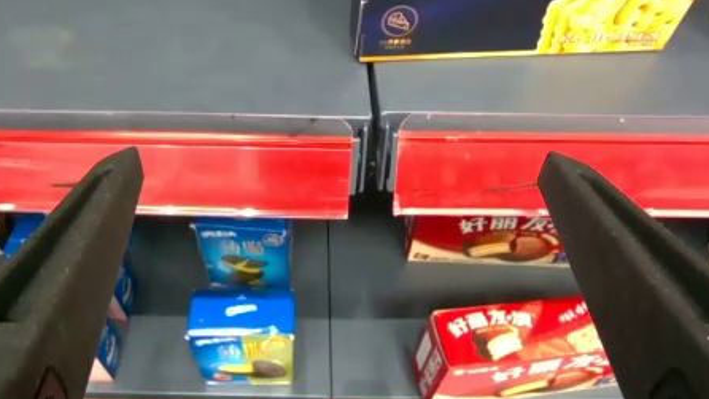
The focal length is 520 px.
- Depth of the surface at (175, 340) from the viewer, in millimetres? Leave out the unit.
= 570
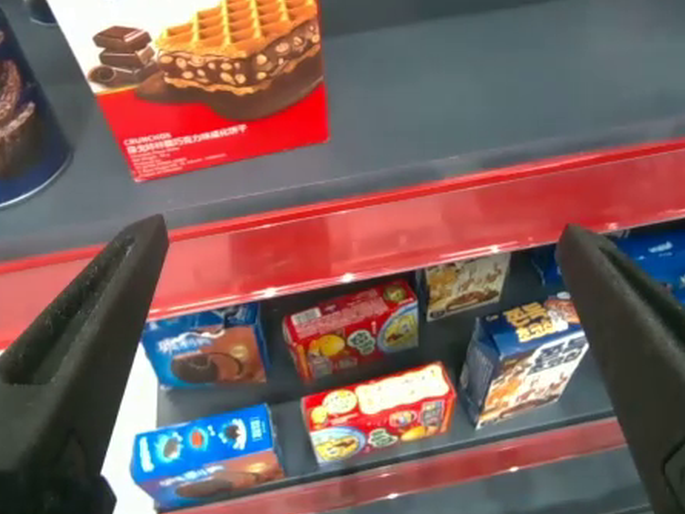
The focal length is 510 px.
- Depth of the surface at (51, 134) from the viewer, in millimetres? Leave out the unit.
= 243
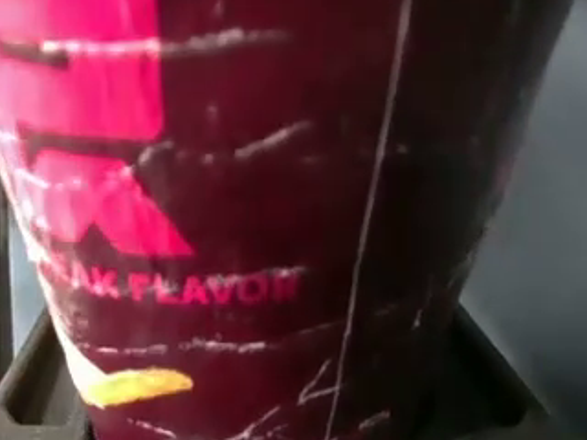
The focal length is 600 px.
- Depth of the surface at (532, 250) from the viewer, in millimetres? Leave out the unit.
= 223
